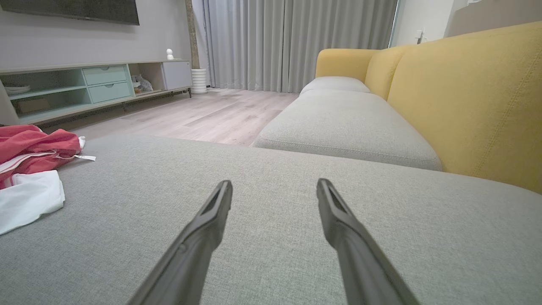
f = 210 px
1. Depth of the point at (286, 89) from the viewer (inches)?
139.5 inches.
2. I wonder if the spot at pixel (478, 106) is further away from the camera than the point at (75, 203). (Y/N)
Y.
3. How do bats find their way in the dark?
Many bats make high-pitched calls and listen for the echoes.
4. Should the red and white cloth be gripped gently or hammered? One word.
Gently
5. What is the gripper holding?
Nothing, it's empty
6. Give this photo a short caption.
Open gripper over a living room sofa
